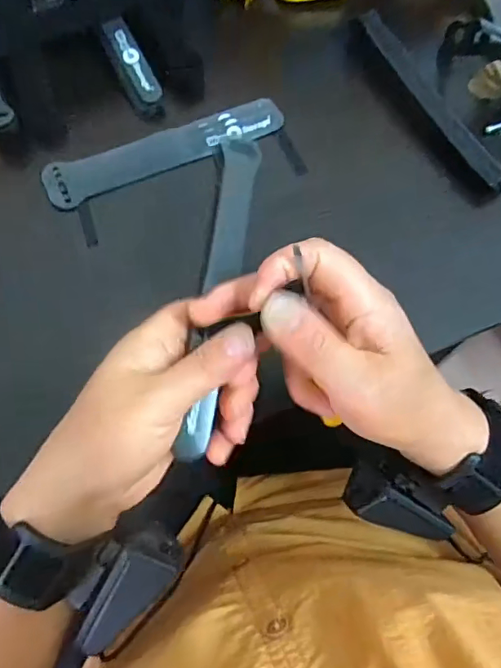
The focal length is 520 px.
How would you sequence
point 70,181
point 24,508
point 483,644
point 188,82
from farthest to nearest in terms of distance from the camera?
point 188,82 > point 70,181 > point 24,508 > point 483,644

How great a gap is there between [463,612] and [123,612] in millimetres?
165

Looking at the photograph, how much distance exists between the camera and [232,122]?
1.427ft

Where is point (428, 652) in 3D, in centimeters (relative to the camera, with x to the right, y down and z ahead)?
(7.6, 13.5, 22.0)

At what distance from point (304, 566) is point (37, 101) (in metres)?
0.41

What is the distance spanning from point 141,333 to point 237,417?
0.223ft

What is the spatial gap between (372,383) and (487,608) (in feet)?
0.40

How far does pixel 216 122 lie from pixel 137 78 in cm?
7.4

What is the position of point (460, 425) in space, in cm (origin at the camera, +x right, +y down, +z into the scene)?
(11.0, 4.8, 27.2)

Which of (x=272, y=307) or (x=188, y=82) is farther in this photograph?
(x=188, y=82)

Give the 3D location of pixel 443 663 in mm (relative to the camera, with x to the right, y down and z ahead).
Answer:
(80, 136, 214)

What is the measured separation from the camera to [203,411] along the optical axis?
279 mm

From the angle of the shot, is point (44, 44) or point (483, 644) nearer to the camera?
point (483, 644)

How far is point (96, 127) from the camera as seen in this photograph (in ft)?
1.45

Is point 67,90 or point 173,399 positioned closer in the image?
point 173,399

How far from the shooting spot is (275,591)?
28.6 cm

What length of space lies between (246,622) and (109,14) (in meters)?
0.47

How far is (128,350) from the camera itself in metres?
0.27

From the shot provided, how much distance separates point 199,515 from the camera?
0.43 metres

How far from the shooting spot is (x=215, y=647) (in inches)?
10.10

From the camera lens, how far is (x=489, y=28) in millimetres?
409

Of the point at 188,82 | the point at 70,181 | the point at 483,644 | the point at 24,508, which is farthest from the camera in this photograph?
the point at 188,82

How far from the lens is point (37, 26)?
426 mm
